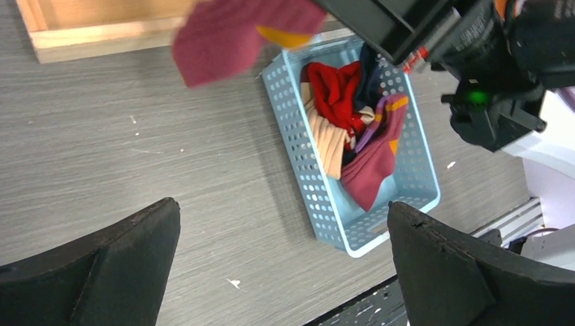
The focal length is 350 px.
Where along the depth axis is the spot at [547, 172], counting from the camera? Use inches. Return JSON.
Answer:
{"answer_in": 33.5}
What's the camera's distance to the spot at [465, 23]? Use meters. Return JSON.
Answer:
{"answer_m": 0.227}
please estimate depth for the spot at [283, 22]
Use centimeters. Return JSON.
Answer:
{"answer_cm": 22.3}
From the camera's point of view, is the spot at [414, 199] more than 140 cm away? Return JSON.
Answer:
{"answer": false}
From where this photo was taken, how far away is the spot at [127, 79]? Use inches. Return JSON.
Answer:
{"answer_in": 16.4}
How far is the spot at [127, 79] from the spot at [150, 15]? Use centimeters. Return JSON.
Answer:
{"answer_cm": 8.5}
